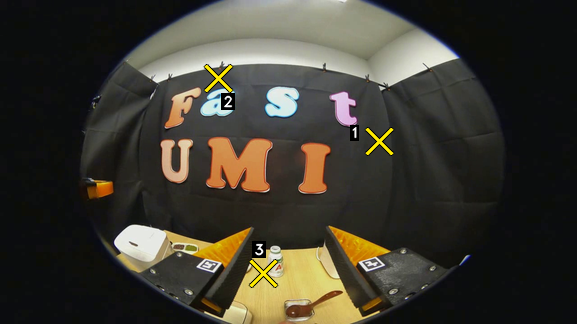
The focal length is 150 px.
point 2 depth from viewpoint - 70.7 centimetres
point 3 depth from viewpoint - 43.8 centimetres
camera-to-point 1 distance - 83.3 centimetres
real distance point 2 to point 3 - 125.5 centimetres
